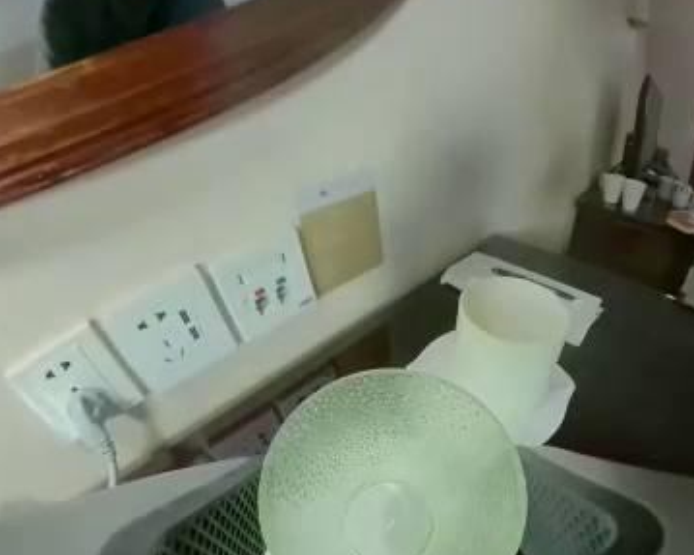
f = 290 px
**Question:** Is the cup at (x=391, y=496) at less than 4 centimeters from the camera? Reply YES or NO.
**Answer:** NO

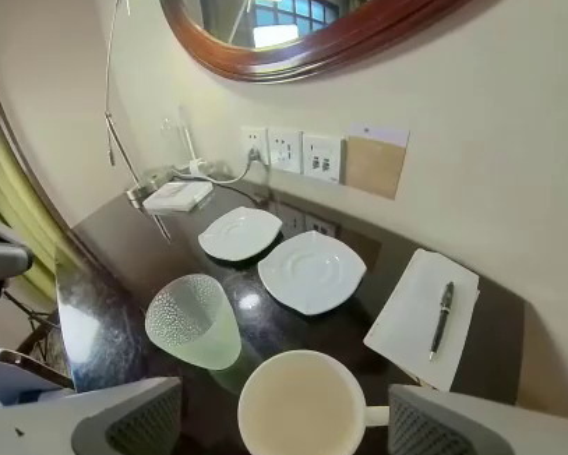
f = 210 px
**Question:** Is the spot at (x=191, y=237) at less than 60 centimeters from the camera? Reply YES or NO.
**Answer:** YES

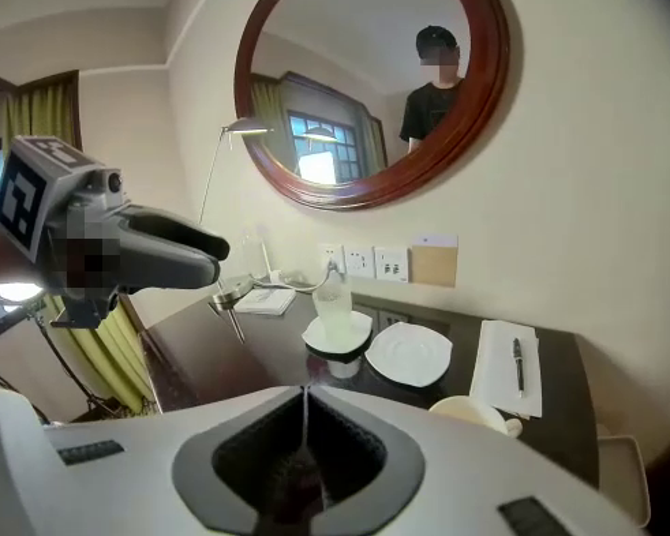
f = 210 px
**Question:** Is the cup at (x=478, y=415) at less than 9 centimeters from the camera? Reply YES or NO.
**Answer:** NO

